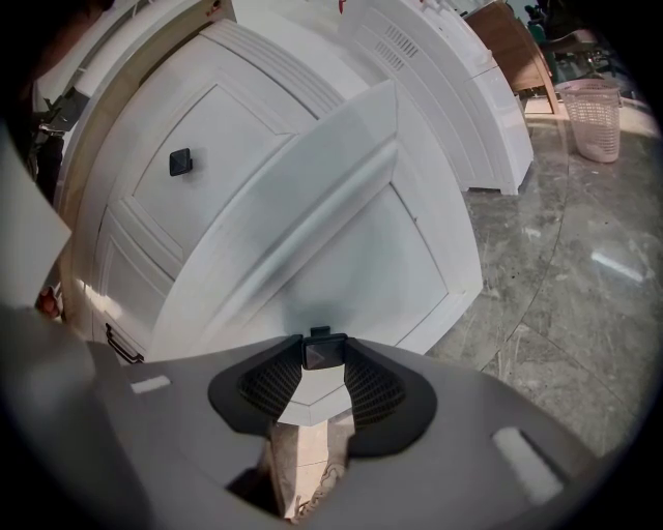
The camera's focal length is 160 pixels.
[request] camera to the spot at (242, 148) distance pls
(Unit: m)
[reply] 0.152 metres
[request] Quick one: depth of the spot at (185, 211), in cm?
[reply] 15.7 centimetres
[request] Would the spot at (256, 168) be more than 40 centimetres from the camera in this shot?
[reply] no
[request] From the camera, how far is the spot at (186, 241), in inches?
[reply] 6.6 inches
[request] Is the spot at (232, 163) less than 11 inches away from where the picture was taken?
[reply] yes
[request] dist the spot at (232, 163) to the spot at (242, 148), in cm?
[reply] 2.2 centimetres
